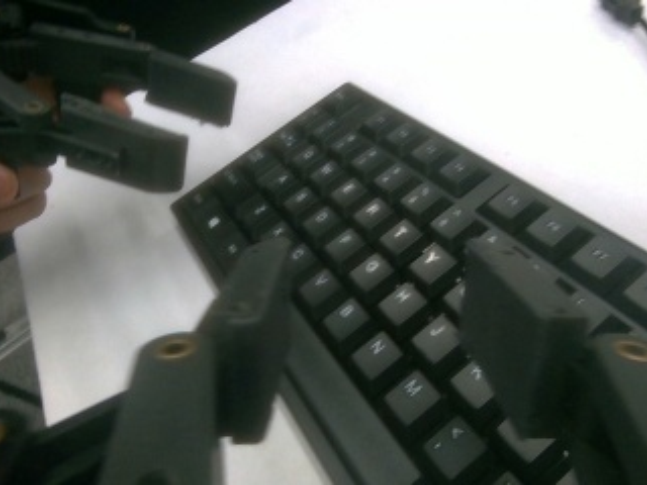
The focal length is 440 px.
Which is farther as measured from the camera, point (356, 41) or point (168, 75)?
point (356, 41)

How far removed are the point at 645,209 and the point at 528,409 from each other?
0.149m

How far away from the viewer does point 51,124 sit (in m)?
0.149

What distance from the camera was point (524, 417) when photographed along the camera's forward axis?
0.072 meters

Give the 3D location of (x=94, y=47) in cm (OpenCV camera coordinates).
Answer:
(-10.0, -8.5, 19.3)

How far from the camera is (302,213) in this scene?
0.204m

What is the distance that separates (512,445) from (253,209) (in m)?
0.148

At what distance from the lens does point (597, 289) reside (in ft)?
0.464

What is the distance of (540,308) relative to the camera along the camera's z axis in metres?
0.070

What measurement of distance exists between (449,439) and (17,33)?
228 millimetres

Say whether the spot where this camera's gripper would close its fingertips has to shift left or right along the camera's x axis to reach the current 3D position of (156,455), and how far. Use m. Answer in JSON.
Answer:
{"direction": "left", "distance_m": 0.031}

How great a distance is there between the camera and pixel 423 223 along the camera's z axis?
18.0cm

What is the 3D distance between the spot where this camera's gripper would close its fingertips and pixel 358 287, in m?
0.058

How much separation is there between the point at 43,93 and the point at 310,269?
14.6 cm

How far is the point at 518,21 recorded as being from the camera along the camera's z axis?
0.934 ft

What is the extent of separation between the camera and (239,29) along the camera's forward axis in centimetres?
45.0

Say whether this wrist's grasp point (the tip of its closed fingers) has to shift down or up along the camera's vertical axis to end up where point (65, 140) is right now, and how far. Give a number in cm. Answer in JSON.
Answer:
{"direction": "up", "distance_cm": 4.1}

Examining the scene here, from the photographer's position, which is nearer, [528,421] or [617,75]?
[528,421]

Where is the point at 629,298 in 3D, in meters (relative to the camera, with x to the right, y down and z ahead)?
(0.096, 0.017, 0.134)

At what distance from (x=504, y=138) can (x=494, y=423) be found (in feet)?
0.493

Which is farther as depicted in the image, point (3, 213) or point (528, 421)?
point (3, 213)

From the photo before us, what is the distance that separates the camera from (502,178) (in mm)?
182

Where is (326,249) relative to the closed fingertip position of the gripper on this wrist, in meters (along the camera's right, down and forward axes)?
(-0.011, -0.004, 0.073)

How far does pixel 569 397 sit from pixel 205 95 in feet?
0.636

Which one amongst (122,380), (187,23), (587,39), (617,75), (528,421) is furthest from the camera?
(187,23)

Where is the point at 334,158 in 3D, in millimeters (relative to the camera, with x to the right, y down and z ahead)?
(6, -43, 224)

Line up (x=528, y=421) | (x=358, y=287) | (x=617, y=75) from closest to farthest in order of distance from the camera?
(x=528, y=421), (x=358, y=287), (x=617, y=75)
